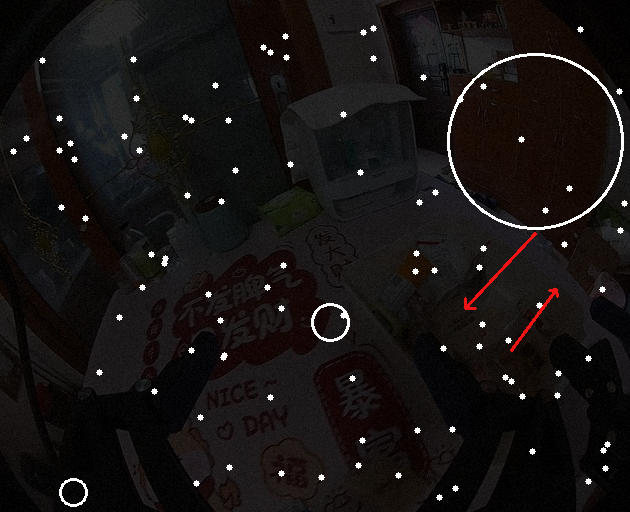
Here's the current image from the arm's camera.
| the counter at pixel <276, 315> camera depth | 41.7 centimetres |
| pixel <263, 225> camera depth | 65.7 centimetres |
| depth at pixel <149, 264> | 57.1 centimetres |
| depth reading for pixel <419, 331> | 29.2 centimetres |
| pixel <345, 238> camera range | 52.6 centimetres |
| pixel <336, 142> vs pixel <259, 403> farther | Pixel <336, 142> |
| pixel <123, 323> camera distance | 50.8 centimetres |
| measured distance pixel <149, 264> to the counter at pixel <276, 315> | 43.7 centimetres |
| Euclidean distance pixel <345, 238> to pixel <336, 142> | 20.9 centimetres |
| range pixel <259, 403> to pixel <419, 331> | 24.5 centimetres |
